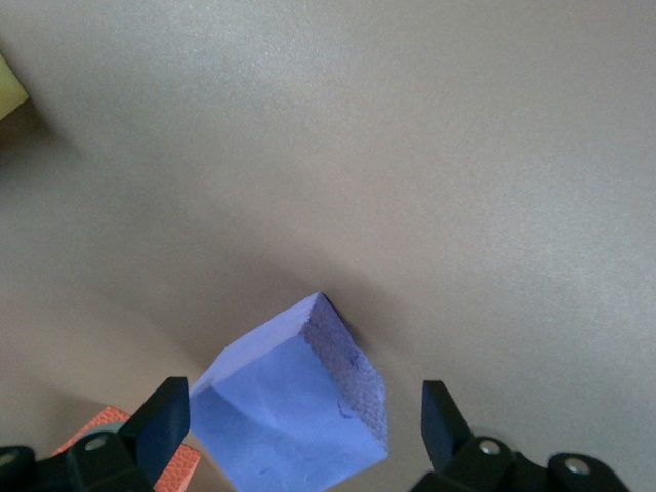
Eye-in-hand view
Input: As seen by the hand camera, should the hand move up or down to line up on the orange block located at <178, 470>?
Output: Down.
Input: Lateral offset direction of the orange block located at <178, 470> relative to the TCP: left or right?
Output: Left.
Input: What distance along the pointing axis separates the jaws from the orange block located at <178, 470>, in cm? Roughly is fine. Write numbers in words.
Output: Four centimetres.
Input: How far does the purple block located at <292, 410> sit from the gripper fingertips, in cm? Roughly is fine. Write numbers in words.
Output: Two centimetres.
